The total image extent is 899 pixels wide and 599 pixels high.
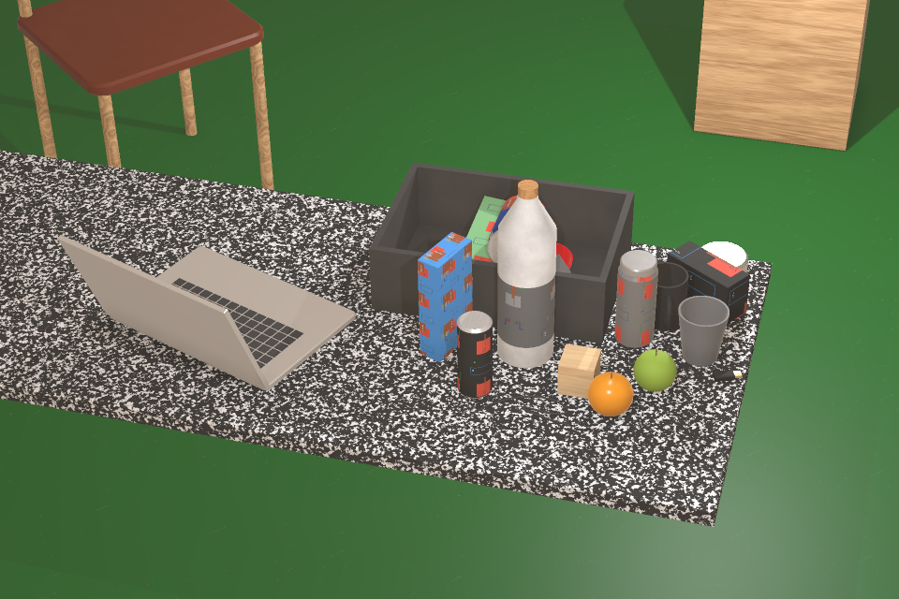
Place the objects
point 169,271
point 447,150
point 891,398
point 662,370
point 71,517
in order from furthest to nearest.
point 447,150 → point 891,398 → point 71,517 → point 169,271 → point 662,370

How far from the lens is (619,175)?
437.4 centimetres

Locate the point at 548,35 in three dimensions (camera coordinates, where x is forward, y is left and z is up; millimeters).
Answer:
(4942, -273, 730)

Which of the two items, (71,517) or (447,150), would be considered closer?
(71,517)

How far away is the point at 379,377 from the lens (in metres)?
2.767

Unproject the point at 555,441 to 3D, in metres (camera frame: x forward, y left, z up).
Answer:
(2.644, -0.157, -0.210)

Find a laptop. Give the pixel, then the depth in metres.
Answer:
(207, 328), 2.665 metres

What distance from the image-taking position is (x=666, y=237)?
4163mm

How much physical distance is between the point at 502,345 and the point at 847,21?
1.843 m

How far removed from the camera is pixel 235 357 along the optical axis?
270.1cm

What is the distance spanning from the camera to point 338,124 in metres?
4.578

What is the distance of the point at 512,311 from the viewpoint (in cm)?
272.1

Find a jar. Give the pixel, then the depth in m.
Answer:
(636, 299), 2.751 m

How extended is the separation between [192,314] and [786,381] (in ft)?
5.066

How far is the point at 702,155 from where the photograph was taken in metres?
4.440

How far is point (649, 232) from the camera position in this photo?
13.711ft

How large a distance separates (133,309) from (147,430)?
35.25 inches

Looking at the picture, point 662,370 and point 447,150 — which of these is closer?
point 662,370

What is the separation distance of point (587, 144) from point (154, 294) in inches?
79.17
